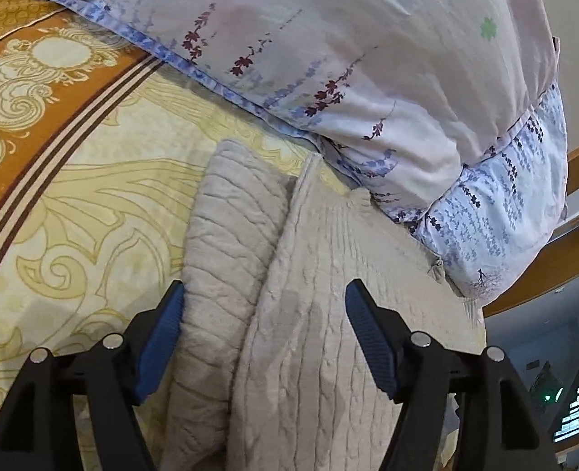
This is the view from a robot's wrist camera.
> Between point (311, 359) and point (413, 111), how much farther out is the latter? I need it in meters. Tell me briefly.
Just about 0.085 m.
> Give me the range from the camera to point (203, 57). I need it in meters. Tell me briefly.
Close to 0.157 m.
> Tell me the distance between point (153, 274) and point (413, 111). I need it in meters. Tell me briefly.
~0.237 m
> i need the depth for point (351, 116)
I need it in meters. Tell me briefly.
0.204 m, roughly.
